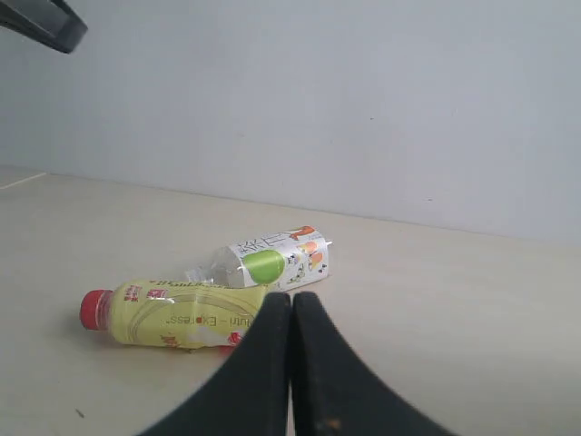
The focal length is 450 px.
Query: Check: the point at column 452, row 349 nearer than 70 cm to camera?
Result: Yes
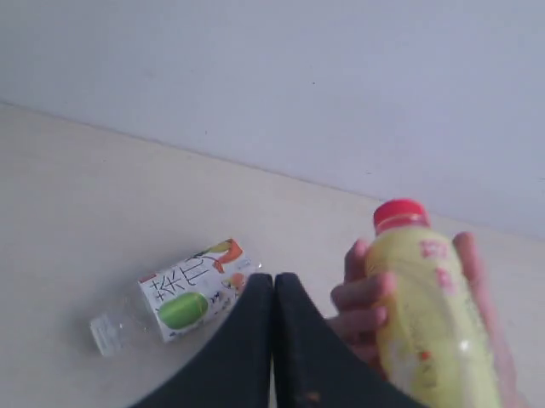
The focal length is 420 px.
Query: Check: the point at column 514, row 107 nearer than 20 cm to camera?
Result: No
